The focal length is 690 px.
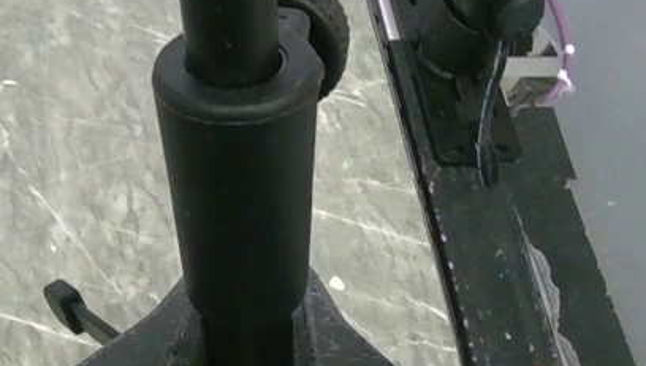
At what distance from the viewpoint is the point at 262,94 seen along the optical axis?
0.073m

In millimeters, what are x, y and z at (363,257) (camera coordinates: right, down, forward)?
(27, 51, 467)

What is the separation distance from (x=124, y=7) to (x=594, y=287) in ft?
1.323

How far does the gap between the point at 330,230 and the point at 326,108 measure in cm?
10.0

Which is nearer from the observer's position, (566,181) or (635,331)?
(635,331)

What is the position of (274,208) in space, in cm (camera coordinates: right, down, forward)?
(-0.6, 0.3, 8.2)

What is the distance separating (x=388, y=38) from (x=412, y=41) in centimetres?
2.0

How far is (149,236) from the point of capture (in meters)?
0.437

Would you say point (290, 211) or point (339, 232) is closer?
point (290, 211)

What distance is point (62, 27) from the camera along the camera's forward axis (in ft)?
1.631

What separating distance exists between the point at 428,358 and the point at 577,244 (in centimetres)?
14.9

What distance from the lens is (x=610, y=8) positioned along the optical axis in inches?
25.11

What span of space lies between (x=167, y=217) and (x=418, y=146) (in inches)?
7.61

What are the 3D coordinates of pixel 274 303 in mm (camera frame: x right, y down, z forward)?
(-7, 17, 95)

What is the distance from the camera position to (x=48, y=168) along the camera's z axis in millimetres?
442

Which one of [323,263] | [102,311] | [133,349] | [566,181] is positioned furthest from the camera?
[566,181]

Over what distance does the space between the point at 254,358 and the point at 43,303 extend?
13.54 inches

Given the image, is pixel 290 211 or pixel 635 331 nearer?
pixel 290 211

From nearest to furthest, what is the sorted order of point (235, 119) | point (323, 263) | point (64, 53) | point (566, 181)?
1. point (235, 119)
2. point (323, 263)
3. point (64, 53)
4. point (566, 181)

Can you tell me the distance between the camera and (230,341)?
3.87 inches

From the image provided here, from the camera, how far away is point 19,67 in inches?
18.61

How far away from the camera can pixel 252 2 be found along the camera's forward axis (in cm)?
6.8

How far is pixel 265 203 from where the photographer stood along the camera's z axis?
3.18 inches
